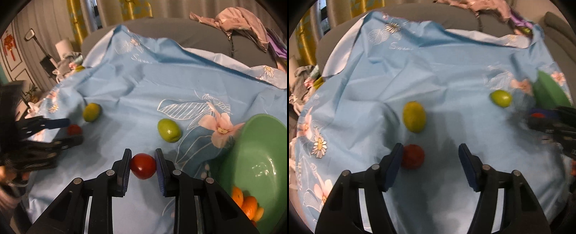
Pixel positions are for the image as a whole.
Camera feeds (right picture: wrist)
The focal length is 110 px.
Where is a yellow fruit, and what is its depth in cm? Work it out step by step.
Pixel: (414, 116)
Endpoints: (414, 101), (414, 132)
Size in the image = 132 - 101 = 31 px
Real size ~ 4.3 cm
Distance = focal length * real size / size in the image = 110 * 4.3 / 31 = 15.3 cm
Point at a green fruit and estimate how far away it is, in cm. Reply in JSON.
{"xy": [501, 98], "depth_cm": 17.9}
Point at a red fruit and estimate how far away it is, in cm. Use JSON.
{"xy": [413, 156], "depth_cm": 11.9}
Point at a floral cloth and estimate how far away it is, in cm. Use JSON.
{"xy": [450, 72], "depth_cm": 23.3}
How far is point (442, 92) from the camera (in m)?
0.174
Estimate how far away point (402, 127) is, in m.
0.162
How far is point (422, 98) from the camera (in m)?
0.169
